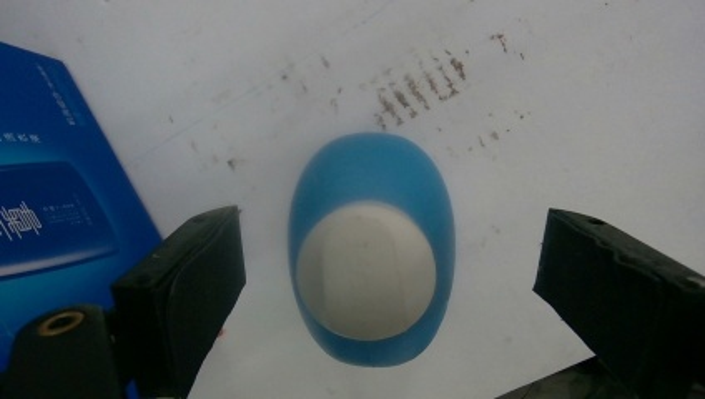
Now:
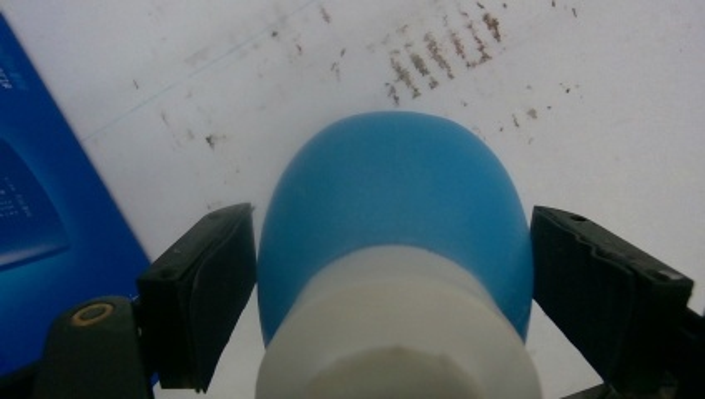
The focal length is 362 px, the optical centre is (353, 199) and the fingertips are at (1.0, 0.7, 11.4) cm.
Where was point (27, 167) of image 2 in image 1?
[87, 186]
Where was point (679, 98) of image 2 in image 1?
[610, 121]
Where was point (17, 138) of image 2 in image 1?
[79, 163]
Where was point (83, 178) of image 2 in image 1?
[126, 196]
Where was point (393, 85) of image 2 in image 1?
[381, 115]
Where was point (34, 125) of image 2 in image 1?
[90, 153]
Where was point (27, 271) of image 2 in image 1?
[86, 269]
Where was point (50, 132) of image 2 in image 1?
[102, 158]
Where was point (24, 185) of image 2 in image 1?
[86, 200]
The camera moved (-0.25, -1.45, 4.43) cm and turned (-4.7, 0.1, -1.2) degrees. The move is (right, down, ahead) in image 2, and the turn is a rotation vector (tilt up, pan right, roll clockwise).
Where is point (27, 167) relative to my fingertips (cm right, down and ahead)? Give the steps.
In image 1: (87, 186)
Lens distortion: small
With the camera's turn undone = (87, 186) rotated by (4.7, -0.1, 1.2) degrees = (85, 150)
Parallax in x = 85 - 27 = 58 px
Pixels from centre = 85 - 353 = -268 px
Depth = (focal length * move right - pixels from centre * move ahead) / parallax = (362 * (-0.25) - (-268) * 4.43) / 58 = (-90.5 - (-1187.24)) / 58 = 1096.74 / 58 = 18.9 cm
Right of the camera ≈ -17.2 cm
Down from the camera ≈ -1.7 cm
Offset = (right, down, depth) - fingertips = (-17.2, -1.7, 18.9) - (1.0, 0.7, 11.4) = (-18.2, -2.4, 7.5) cm
Between the fingers? no
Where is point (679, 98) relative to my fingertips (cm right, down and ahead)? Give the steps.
In image 1: (610, 121)
Lens distortion: small
With the camera's turn undone = (610, 121) rotated by (4.7, -0.1, 1.2) degrees = (616, 95)
Parallax in x = 616 - 679 = -63 px
Pixels from centre = 616 - 353 = 263 px
Depth = (focal length * move right - pixels from centre * move ahead) / parallax = (362 * (-0.25) - 263 * 4.43) / (-63) = (-90.5 - 1165.09) / (-63) = -1255.59 / (-63) = 19.9 cm
Right of the camera ≈ 18.1 cm
Down from the camera ≈ -5.6 cm
Offset = (right, down, depth) - fingertips = (18.1, -5.6, 19.9) - (1.0, 0.7, 11.4) = (17.1, -6.3, 8.5) cm
Between the fingers? no
